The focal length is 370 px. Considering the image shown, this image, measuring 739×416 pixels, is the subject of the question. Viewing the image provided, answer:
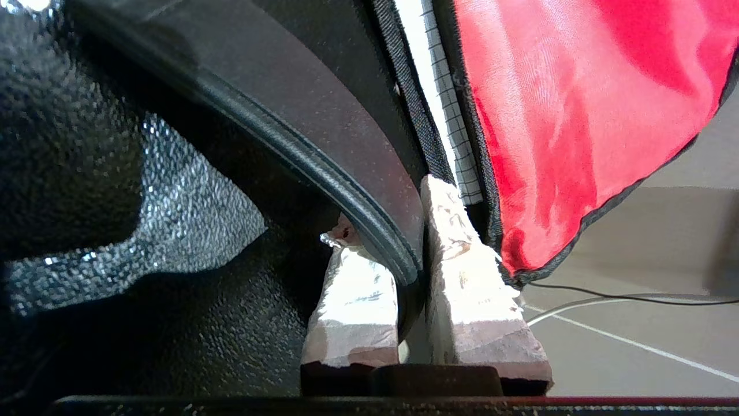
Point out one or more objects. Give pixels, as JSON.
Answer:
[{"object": "case", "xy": [323, 144]}]

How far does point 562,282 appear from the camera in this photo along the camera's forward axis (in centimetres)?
52.1
